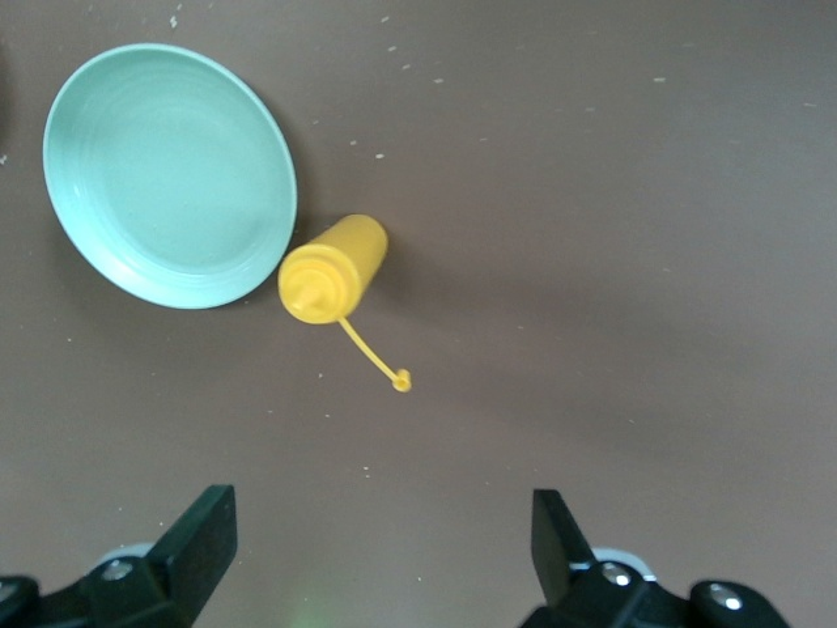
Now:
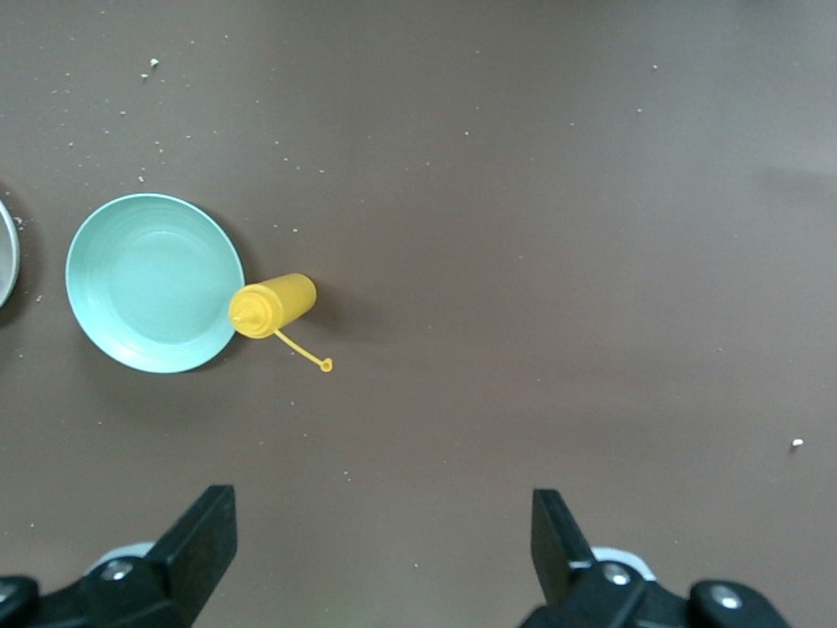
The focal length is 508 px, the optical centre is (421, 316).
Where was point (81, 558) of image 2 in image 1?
[27, 485]
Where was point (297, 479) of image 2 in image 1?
[305, 461]
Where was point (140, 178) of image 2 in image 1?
[173, 21]
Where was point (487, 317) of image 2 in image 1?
[597, 332]
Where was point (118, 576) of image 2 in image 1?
on the gripper
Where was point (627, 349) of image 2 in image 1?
[752, 412]
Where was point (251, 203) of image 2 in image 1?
[327, 101]
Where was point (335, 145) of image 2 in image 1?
[468, 47]
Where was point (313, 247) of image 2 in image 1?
[398, 186]
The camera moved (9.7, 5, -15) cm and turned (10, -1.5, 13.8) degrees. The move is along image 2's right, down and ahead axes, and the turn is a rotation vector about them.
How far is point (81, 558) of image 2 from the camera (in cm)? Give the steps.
Match in image 1: (27, 485)
Lens distortion: small
Without the rotation = (27, 485) rotated by (-10, 1.5, -13.8) degrees = (78, 683)
Parallax in y = 683 - 558 = 125 px
Pixels from centre = 683 - 316 = 367 px
Depth = (focal length × move down - pixels from centre × move ahead) / parallax = (508 × 5 - 367 × (-15)) / 125 = (2540 - (-5505)) / 125 = 8045 / 125 = 64.4 cm
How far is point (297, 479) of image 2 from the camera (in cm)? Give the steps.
Match in image 1: (305, 461)
Lens distortion: small
Without the rotation = (305, 461) rotated by (-10, 1.5, -13.8) degrees = (362, 586)
Parallax in y = 586 - 479 = 107 px
Pixels from centre = 586 - 316 = 270 px
Depth = (focal length × move down - pixels from centre × move ahead) / parallax = (508 × 5 - 270 × (-15)) / 107 = (2540 - (-4050)) / 107 = 6590 / 107 = 61.6 cm
